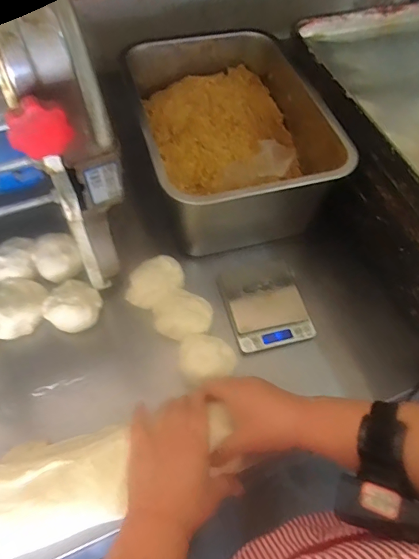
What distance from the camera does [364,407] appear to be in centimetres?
36.7

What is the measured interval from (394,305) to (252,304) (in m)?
0.203

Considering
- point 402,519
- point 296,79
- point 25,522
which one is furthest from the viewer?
point 296,79

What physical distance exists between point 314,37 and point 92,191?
1.605 ft

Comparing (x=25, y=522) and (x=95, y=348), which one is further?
(x=95, y=348)

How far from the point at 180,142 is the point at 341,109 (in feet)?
0.798

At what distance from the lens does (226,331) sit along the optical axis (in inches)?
22.57

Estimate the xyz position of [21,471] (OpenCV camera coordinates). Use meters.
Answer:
(-0.186, 0.189, 0.407)

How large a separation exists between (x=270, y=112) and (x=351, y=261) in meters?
0.283

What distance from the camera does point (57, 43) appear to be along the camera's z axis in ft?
0.964

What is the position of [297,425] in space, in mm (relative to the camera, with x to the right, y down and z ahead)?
(83, 138, 390)

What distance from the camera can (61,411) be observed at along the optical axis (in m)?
0.802

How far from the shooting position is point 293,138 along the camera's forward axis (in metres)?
0.667

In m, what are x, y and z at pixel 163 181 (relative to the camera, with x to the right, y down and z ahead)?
(-0.055, -0.118, 0.499)

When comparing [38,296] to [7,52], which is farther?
[38,296]

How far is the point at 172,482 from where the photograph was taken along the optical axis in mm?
384

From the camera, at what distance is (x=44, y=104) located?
0.289 metres

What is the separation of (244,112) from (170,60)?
0.145m

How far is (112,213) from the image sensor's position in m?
0.722

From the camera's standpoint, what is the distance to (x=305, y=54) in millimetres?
613

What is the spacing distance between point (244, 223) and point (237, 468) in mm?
332

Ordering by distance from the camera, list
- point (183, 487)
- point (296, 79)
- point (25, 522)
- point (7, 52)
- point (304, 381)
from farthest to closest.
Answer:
point (296, 79), point (304, 381), point (25, 522), point (183, 487), point (7, 52)

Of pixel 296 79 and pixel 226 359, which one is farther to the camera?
pixel 296 79
